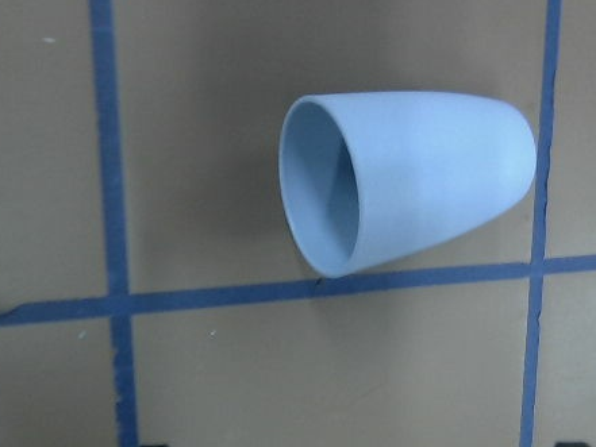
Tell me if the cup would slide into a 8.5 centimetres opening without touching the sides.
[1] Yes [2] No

1

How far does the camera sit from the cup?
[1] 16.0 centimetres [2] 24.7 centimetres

2

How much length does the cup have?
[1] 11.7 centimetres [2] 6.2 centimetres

1

